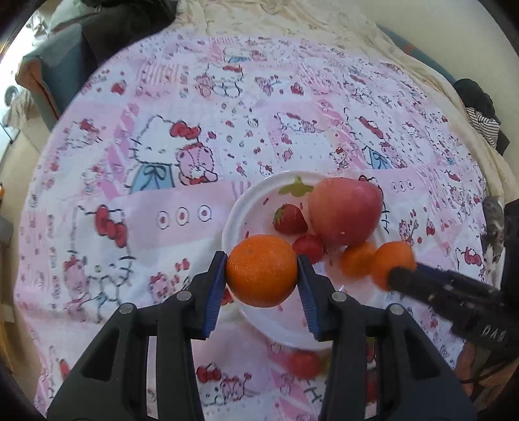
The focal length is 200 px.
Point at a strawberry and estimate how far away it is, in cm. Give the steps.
Position in the image: (289, 219)
Endpoints: (281, 206), (294, 235)
Size in pixels = sqrt((294 - 281)**2 + (235 - 206)**2) = 32 px
Actual size ~ 3.4 cm
Distance = focal length * actual size / size in pixels = 200 * 3.4 / 32 = 21.2 cm
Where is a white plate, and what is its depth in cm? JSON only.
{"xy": [247, 201], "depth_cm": 20.5}
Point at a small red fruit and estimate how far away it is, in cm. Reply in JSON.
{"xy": [310, 248], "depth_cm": 19.3}
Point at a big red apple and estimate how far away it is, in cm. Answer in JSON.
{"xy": [345, 210], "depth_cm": 16.9}
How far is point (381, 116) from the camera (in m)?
0.345
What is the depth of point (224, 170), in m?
0.219
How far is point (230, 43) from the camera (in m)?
0.434
